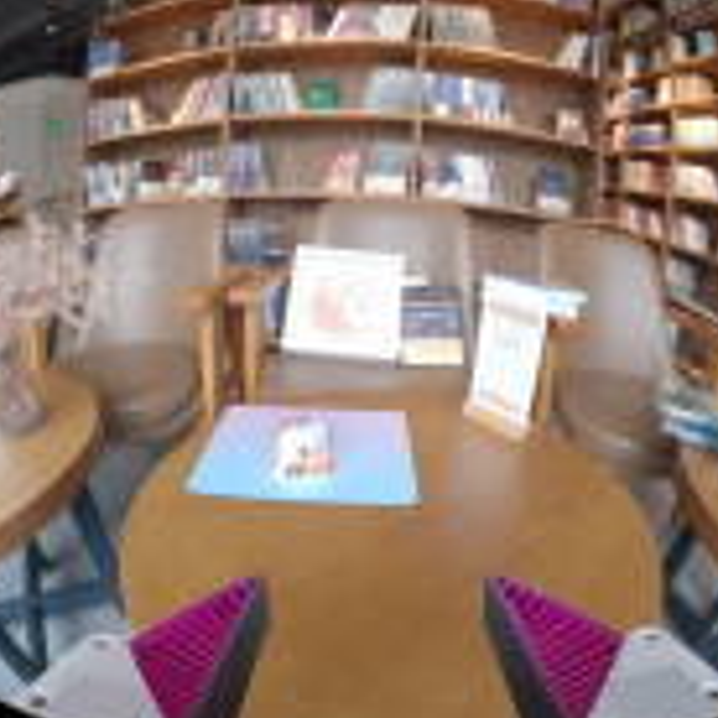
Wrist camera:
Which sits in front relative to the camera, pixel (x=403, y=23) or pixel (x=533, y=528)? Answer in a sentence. I'd say pixel (x=533, y=528).
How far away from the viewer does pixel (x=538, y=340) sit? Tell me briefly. Maybe 57.0 cm.
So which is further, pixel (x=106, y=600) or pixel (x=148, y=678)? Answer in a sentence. My answer is pixel (x=106, y=600).
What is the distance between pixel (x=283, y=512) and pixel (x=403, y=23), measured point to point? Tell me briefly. Roughly 202.2 cm in a straight line.
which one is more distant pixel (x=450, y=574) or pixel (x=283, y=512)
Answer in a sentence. Pixel (x=283, y=512) is further.
